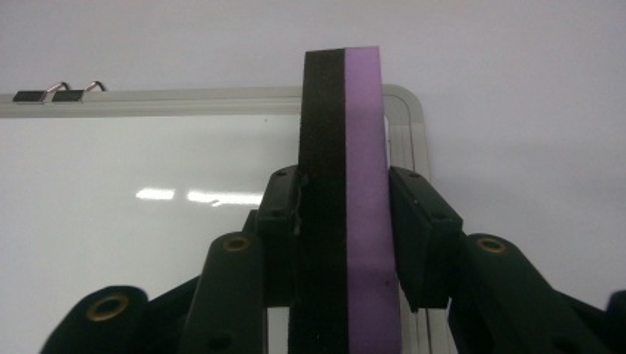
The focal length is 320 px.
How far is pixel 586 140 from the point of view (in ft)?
0.518

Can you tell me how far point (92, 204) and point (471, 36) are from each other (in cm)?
23.6

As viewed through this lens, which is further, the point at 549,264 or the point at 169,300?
the point at 549,264

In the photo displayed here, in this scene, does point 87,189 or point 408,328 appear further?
point 87,189

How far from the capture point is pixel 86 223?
157 mm

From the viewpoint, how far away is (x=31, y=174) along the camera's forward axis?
17.2 cm

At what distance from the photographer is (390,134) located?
160mm

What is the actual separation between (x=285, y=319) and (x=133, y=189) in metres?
0.104

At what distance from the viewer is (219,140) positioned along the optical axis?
6.70 inches

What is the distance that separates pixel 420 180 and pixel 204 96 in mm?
140

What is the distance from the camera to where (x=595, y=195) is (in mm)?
146

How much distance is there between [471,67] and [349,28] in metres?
0.081

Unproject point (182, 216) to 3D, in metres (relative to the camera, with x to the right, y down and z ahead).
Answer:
(-0.062, 0.019, 0.154)

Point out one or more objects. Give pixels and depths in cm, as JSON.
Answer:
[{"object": "eraser", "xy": [344, 183], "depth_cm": 9.4}]

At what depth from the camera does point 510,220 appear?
14.5 cm

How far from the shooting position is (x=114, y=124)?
18.1cm

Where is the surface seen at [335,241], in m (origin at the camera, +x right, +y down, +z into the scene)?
(0.006, 0.017, 0.087)

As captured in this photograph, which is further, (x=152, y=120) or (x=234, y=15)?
(x=234, y=15)
